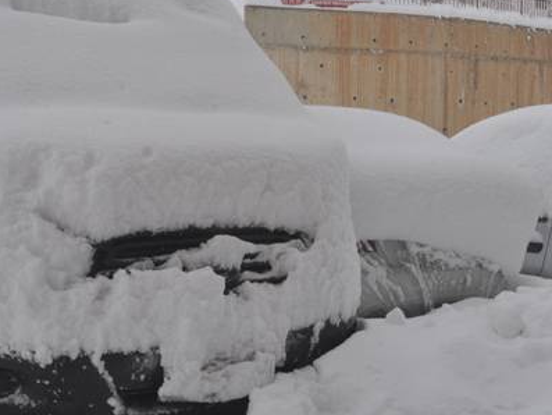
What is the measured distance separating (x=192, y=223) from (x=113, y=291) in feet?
1.18

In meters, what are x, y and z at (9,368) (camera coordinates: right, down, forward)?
(-0.88, 0.53, 2.59)

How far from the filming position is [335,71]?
827 inches

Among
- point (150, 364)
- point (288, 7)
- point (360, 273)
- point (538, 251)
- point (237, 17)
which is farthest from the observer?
point (288, 7)

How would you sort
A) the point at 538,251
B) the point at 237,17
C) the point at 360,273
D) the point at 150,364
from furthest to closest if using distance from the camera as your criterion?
the point at 538,251 > the point at 237,17 > the point at 360,273 > the point at 150,364

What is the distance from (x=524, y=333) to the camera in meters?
3.45

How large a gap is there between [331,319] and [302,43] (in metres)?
18.4

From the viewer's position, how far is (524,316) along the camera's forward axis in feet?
12.0

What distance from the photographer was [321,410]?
2853 mm

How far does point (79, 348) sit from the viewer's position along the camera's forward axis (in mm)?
2593

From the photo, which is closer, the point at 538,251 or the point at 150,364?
the point at 150,364

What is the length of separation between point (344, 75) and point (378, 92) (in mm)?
1184

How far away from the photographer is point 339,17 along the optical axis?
2091cm

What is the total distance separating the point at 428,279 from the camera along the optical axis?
396 centimetres

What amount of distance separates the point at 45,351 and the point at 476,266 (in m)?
2.46

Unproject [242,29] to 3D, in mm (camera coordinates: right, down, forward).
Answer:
(-186, -993, 4207)

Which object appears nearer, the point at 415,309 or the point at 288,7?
the point at 415,309

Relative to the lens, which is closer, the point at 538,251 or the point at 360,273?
the point at 360,273

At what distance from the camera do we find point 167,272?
2.70m

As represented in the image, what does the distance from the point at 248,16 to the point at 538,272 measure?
16.0m

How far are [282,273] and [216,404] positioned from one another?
0.54 m

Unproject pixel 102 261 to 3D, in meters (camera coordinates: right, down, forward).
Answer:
(-0.59, 0.18, 2.64)

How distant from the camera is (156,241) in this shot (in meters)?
2.71
